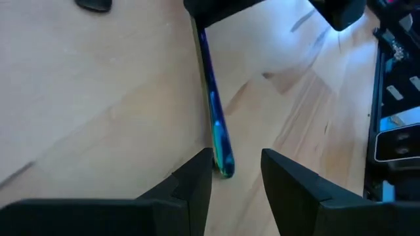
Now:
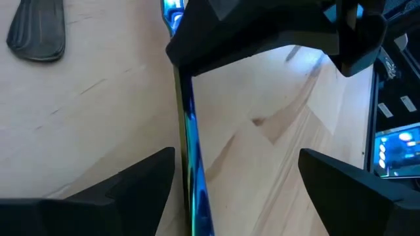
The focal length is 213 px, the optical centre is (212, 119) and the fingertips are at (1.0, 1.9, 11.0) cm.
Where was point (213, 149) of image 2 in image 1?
[230, 91]
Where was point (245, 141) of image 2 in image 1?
[256, 89]
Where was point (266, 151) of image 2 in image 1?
[275, 99]
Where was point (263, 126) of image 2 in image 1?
[272, 79]
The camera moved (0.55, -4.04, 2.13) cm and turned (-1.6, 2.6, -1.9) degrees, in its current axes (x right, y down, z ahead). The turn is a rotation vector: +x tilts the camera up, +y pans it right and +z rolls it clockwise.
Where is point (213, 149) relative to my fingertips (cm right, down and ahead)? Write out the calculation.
Match in image 1: (230, 91)
Lens distortion: small
Corrected for the turn = (230, 91) rotated by (1.6, -2.6, 1.9) degrees = (221, 85)
Parallax in y = 85 - 149 = -64 px
Pixels from centre = 85 - 119 = -34 px
Depth = (focal length * move down - pixels from centre * move ahead) / parallax = (213 * (-4.04) - (-34) * 2.13) / (-64) = (-860.52 - (-72.42)) / (-64) = -788.1 / (-64) = 12.3 cm
Right of the camera = (x - centre x) * depth / focal length = (213 - 212) * 12.3 / 213 = 0.1 cm
Down from the camera = (y - centre y) * depth / focal length = (149 - 119) * 12.3 / 213 = 1.7 cm
From the fingertips = (right, down, depth) - fingertips = (0.1, 1.7, 12.3) - (1.0, 1.9, 11.0) = (-0.9, -0.2, 1.3) cm
Would the fingertips close on that exact spot? maybe
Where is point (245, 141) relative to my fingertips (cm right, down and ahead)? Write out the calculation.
Match in image 1: (256, 89)
Lens distortion: small
Corrected for the turn = (256, 89) rotated by (1.6, -2.6, 1.9) degrees = (247, 84)
Parallax in y = 84 - 141 = -57 px
Pixels from centre = 84 - 119 = -35 px
Depth = (focal length * move down - pixels from centre * move ahead) / parallax = (213 * (-4.04) - (-35) * 2.13) / (-57) = (-860.52 - (-74.55)) / (-57) = -785.97 / (-57) = 13.8 cm
Right of the camera = (x - centre x) * depth / focal length = (245 - 212) * 13.8 / 213 = 2.1 cm
Down from the camera = (y - centre y) * depth / focal length = (141 - 119) * 13.8 / 213 = 1.4 cm
From the fingertips = (right, down, depth) - fingertips = (2.1, 1.4, 13.8) - (1.0, 1.9, 11.0) = (1.1, -0.5, 2.8) cm
Would the fingertips close on that exact spot? no
